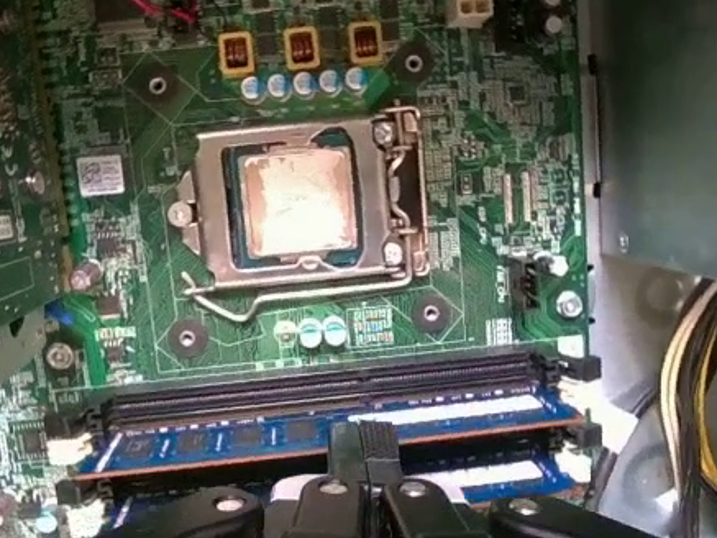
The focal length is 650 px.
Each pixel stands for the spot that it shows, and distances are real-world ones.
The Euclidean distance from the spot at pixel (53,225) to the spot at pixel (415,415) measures 0.11 m.
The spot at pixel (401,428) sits 0.18 m from the camera.
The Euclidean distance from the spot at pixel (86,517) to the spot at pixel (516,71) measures 0.18 m.
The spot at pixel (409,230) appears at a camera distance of 0.19 m.
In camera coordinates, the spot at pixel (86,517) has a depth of 0.18 m.
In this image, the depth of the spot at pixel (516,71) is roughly 0.20 m.
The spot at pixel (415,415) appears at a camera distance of 0.18 m.
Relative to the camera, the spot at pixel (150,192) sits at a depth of 0.19 m.
